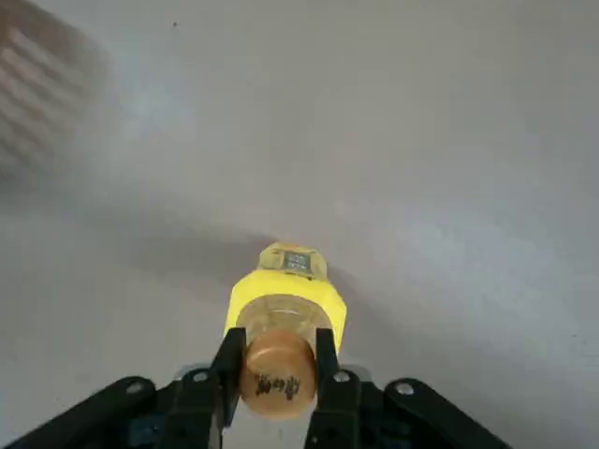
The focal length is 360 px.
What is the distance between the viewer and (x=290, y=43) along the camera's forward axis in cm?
39.5

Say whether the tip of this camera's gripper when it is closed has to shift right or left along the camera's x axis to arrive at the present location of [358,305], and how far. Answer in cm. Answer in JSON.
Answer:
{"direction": "right", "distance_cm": 7.2}

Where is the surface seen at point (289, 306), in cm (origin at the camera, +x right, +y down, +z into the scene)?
(-0.5, 3.6, 17.0)

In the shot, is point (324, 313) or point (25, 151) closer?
point (324, 313)

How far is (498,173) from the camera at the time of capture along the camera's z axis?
1.319 feet

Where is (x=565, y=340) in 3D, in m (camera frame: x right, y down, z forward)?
(0.299, 0.126, 0.406)

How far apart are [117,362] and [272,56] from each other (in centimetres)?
37.5

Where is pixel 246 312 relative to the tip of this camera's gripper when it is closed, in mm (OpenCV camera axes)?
(-17, -11, 15)

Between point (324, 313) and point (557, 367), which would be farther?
point (557, 367)

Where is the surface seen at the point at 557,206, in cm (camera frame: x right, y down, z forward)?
(28.8, -2.6, 40.4)

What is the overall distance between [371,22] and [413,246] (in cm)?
25.1

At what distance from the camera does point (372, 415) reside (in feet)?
0.324

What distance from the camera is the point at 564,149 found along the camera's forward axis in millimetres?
404

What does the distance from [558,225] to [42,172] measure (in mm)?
573

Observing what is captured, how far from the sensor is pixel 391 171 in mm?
399

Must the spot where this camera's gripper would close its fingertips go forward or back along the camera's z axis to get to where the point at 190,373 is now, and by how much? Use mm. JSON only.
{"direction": "back", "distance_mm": 47}

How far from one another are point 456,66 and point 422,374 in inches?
13.56

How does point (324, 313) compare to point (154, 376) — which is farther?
point (154, 376)

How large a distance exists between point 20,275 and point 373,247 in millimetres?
387

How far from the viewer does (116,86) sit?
0.392 metres

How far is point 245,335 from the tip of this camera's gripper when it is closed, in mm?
20

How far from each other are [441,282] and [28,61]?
51.1 cm

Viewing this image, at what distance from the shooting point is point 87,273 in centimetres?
39.3

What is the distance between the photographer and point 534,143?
403mm

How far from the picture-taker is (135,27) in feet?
1.284
